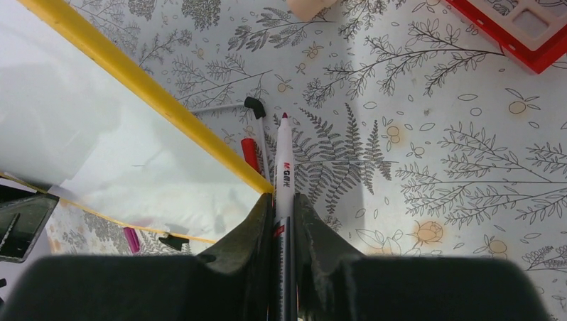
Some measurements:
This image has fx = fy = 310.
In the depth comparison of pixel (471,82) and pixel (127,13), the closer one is pixel (471,82).
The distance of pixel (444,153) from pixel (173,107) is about 0.195 m.
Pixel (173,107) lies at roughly 0.100 m from the camera.
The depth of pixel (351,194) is 0.267 m.
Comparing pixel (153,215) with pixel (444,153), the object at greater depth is pixel (153,215).
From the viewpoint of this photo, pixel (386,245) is 0.259 m away.
